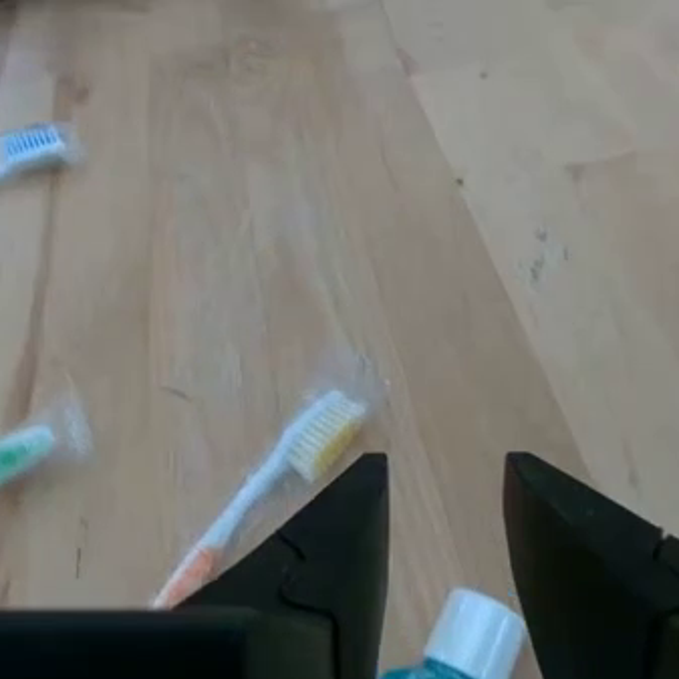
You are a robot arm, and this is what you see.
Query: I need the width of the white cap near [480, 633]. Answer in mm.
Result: Somewhere near 21 millimetres.
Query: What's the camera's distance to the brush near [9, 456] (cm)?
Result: It's about 21.9 centimetres away.
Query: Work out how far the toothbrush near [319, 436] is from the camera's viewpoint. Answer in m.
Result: Somewhere near 0.216 metres.
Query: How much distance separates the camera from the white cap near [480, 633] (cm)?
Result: Approximately 16.2 centimetres.
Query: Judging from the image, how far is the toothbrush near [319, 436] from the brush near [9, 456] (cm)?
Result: That's roughly 10.6 centimetres.
